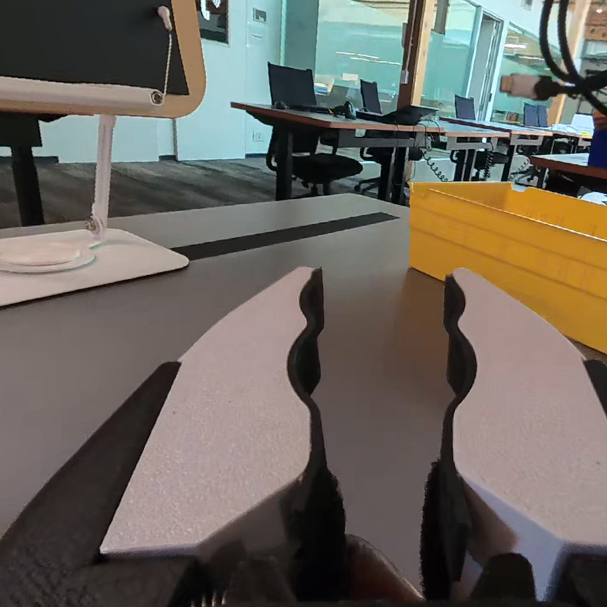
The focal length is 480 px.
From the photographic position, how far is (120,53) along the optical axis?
1.565 feet

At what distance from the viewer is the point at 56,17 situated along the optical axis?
438 millimetres

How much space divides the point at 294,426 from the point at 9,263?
0.484 m

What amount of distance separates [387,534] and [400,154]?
3544 mm

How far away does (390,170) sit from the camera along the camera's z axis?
3.439 metres

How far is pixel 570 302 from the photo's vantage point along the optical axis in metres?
0.415

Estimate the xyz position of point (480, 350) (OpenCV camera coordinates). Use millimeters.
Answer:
(35, 9, 91)

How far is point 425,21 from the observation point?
4.442 m

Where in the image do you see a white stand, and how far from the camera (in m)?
(21,270), 0.477 m

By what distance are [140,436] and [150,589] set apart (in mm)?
26

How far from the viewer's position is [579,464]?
66 millimetres

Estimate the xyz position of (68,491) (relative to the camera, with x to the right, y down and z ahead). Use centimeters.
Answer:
(-3.2, 2.7, 7.6)

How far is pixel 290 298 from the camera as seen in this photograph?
4.47 inches

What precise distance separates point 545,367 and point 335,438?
215 millimetres

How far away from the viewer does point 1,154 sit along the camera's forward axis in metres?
4.407

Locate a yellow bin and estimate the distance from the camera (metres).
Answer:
[558,263], 0.416 metres
